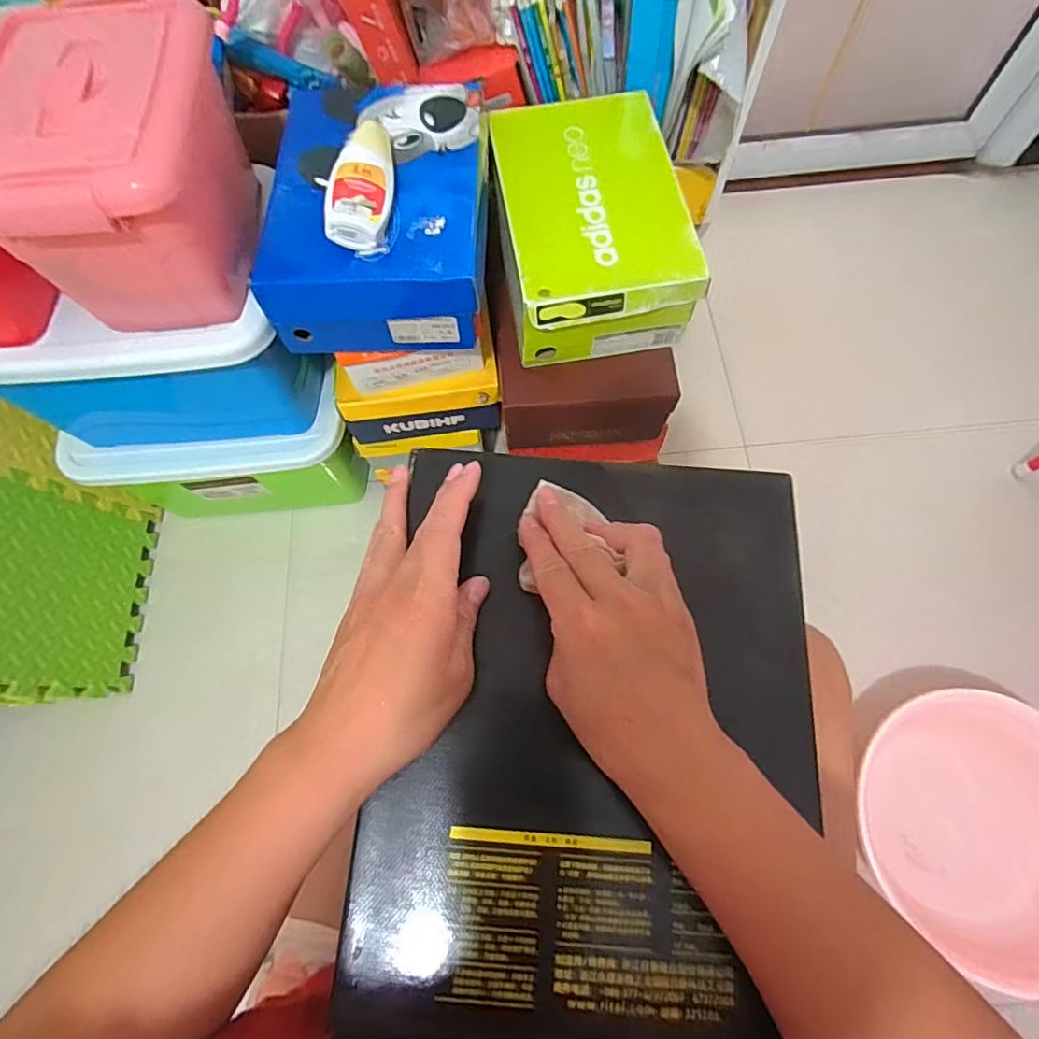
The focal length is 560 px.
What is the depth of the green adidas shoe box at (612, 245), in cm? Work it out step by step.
Endpoints: (579, 99), (619, 354)
Physical size ≈ 30.2 cm
Size in pixels = √((619 - 579)² + (354 - 99)²) = 258 px
Distance = focal length × physical size / size in pixels = 560 × 30.2 / 258 = 65.6 cm
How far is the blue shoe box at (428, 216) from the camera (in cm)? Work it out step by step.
Endpoints: (368, 90), (368, 352)
Physical size ≈ 27.9 cm
Size in pixels = 352 - 90 = 262 px
Distance = focal length × physical size / size in pixels = 560 × 27.9 / 262 = 59.6 cm
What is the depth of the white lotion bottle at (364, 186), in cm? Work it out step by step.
Endpoints: (374, 118), (354, 253)
Physical size ≈ 12.9 cm
Size in pixels = √((374 - 354)² + (253 - 118)²) = 136 px
Distance = focal length × physical size / size in pixels = 560 × 12.9 / 136 = 53.1 cm
